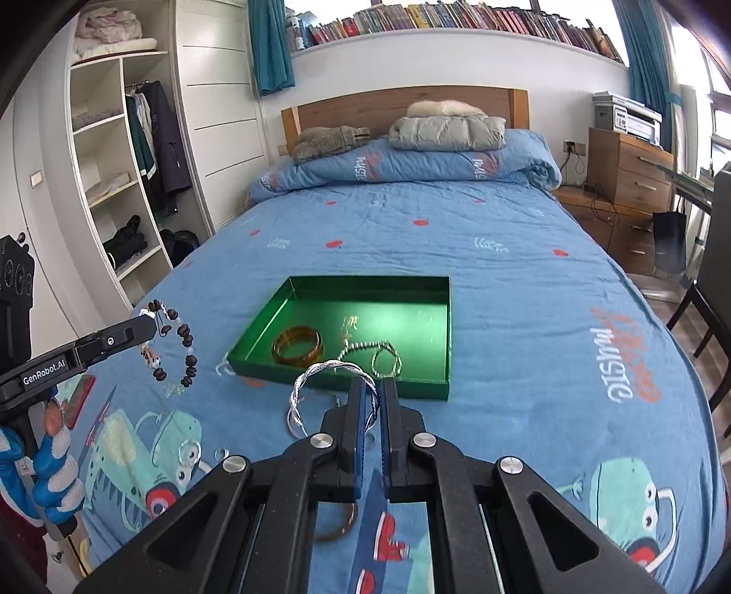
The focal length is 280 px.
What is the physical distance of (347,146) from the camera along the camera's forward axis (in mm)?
1226

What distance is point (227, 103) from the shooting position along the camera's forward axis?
4.085 feet

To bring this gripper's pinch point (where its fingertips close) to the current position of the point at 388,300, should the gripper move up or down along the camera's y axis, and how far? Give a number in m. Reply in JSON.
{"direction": "up", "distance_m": 0.055}

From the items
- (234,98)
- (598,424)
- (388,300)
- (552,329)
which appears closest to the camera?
(598,424)

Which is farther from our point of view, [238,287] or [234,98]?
[234,98]

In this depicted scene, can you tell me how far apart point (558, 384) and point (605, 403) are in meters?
0.074

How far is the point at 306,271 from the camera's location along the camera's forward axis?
0.603 metres

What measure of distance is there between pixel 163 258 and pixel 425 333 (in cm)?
144.3

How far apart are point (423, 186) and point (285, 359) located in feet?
3.301

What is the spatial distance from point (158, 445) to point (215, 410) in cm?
11.9

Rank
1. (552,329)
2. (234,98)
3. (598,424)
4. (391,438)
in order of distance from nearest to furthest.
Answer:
(391,438) → (598,424) → (552,329) → (234,98)

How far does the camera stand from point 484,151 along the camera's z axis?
1.053m

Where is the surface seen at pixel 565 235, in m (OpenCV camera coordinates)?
(0.554, -0.221, 0.650)

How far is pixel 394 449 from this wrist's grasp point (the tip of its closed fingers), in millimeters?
59

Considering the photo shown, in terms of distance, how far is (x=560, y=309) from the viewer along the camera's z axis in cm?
40.2

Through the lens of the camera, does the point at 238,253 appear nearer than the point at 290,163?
Yes

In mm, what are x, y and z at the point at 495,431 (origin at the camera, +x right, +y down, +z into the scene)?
(133, 130, 266)

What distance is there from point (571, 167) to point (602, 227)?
19.29 inches

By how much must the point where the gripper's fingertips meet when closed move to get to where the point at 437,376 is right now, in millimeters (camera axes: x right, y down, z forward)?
(80, 44, 208)

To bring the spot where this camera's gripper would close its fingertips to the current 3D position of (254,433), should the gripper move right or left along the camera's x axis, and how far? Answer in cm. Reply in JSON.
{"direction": "left", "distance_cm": 14.5}

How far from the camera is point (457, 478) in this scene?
5.7 cm

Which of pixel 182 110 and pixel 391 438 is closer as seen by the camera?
pixel 391 438

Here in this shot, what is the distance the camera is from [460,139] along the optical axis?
103.6cm

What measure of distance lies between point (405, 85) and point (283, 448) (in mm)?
1849

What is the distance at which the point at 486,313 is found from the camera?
1.383 ft

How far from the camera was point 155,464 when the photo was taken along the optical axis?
263mm

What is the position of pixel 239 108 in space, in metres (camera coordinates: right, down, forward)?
(-0.889, -1.362, 1.364)
